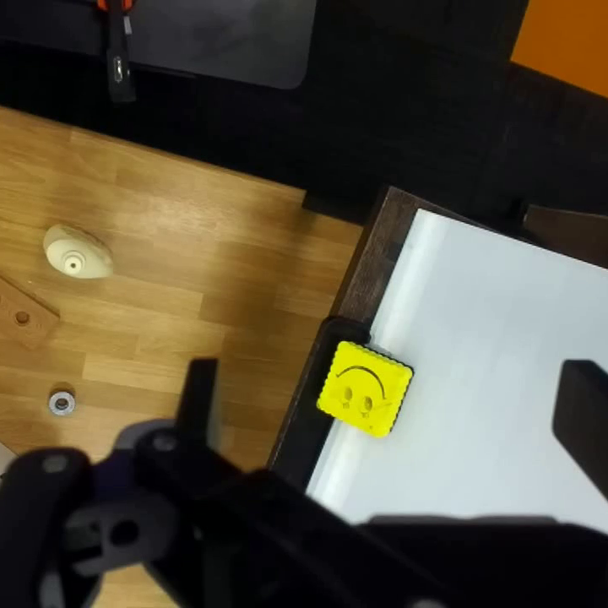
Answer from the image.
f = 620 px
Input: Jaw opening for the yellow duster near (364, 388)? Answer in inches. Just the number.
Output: 2.1
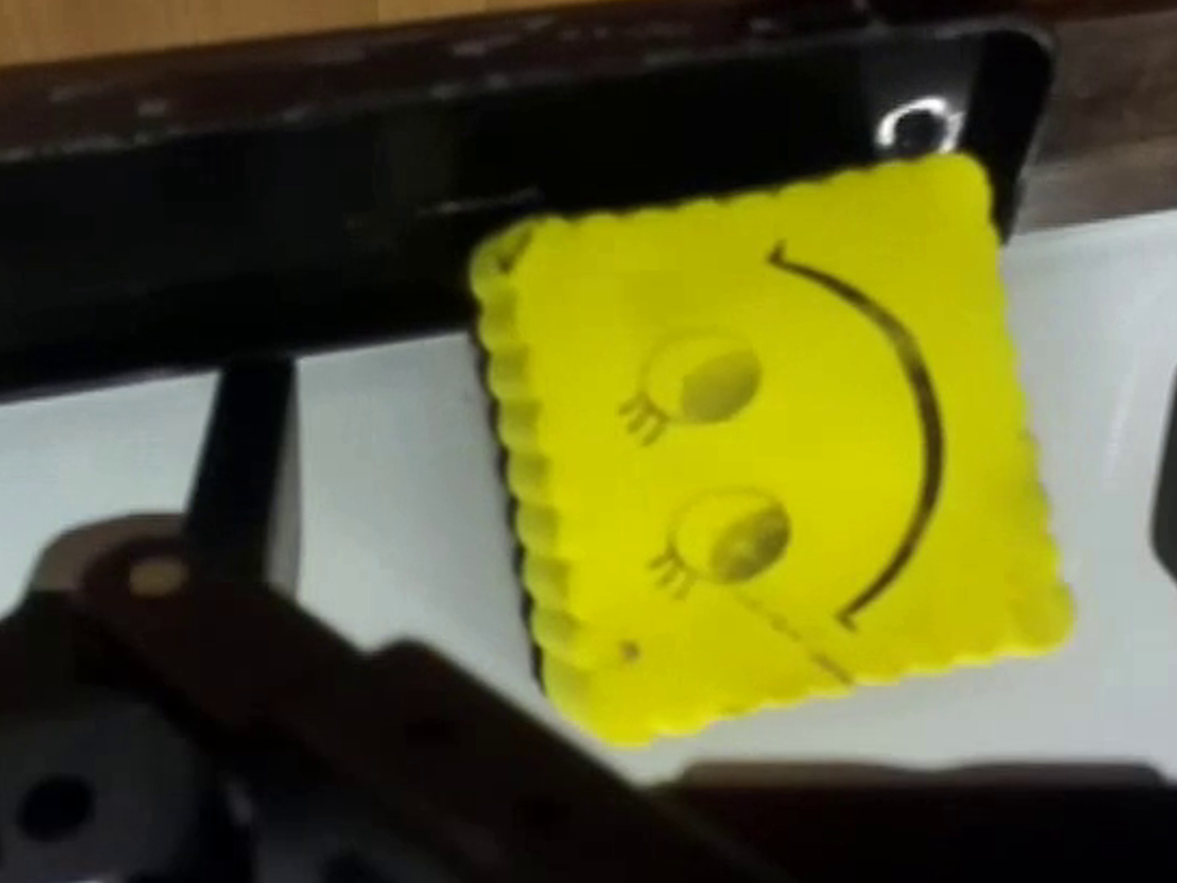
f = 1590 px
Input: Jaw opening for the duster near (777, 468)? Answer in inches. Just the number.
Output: 2.0
